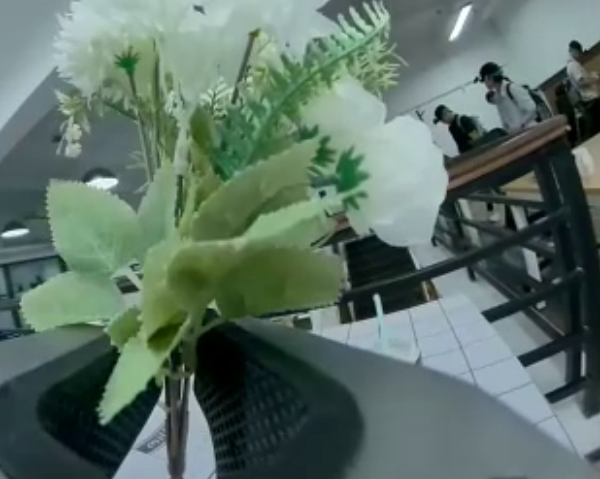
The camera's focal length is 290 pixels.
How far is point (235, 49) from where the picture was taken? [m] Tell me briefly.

Point (235, 49) has a depth from the camera of 0.084m.

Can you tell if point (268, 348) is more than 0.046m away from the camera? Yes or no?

Yes.

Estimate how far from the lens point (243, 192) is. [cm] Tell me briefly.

Relative to the camera, point (243, 192) sits at a depth of 8.8cm.

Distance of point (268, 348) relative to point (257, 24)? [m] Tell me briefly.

Point (268, 348) lies at a distance from point (257, 24) of about 0.104m.

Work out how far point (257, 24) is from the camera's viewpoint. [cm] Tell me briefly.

The estimated depth of point (257, 24) from the camera is 8.4cm.

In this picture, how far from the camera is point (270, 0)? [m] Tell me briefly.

The range from the camera to point (270, 0) is 0.083m.

